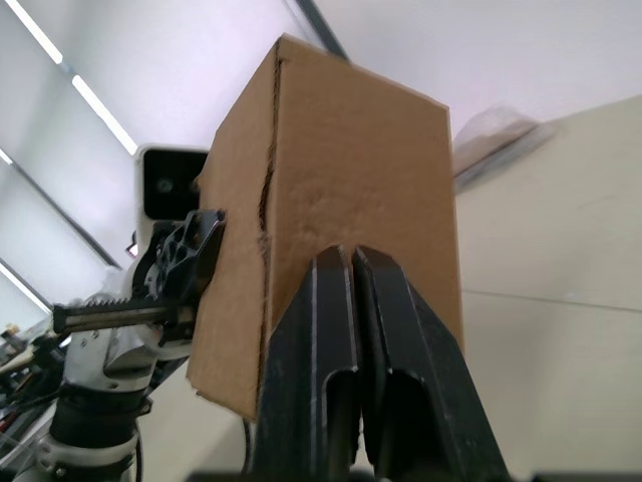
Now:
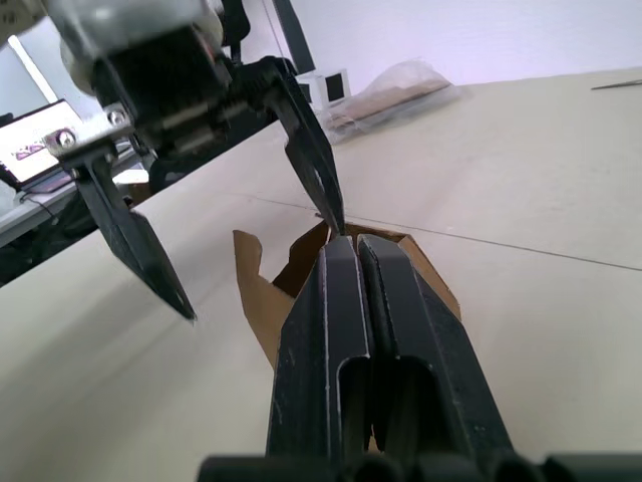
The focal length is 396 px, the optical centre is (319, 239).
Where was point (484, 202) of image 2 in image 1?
[602, 261]
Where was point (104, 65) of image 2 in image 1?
moved
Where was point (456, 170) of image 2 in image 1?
[564, 224]
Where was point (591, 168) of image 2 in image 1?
out of view
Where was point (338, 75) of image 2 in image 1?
hidden
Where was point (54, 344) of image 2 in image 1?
[214, 444]
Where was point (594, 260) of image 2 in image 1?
out of view
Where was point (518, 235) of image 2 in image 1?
out of view
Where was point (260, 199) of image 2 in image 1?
hidden
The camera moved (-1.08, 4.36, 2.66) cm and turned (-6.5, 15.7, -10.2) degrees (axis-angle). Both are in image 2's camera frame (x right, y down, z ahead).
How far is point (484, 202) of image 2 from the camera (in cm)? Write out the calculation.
Same point in image 1: (602, 261)
Lens distortion: small
Corrected for the turn = (602, 261) rotated by (6.5, -15.7, 10.2) degrees = (458, 250)
Disparity in y = 250 - 202 = 48 px
Pixels from centre = 250 - 239 = 11 px
Depth = (focal length * move down - pixels from centre * move ahead) / disparity = (396 * 4.36 - 11 * 2.66) / 48 = (1726.56 - 29.26) / 48 = 1697.3 / 48 = 35.4 cm
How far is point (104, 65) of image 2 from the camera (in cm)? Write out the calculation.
Same point in image 1: it moved, so can't triangulate
Depth by eye: about 13.6 cm
